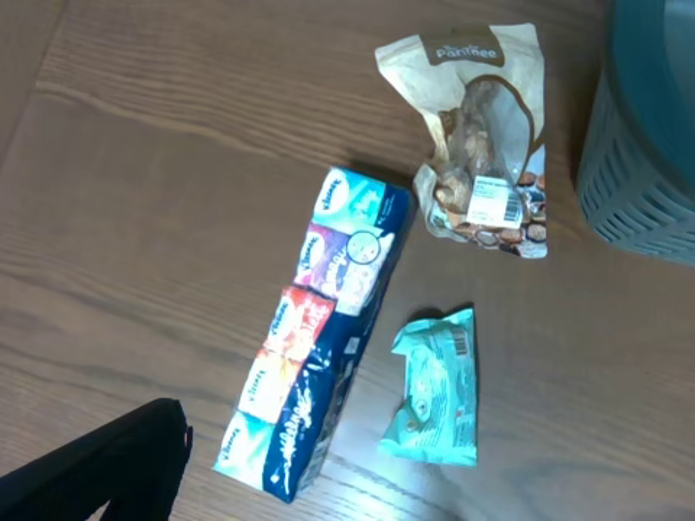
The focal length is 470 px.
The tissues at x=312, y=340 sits 37 cm from the camera.
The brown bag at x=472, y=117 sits 40 cm from the camera.
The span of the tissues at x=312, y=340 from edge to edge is 8 cm.
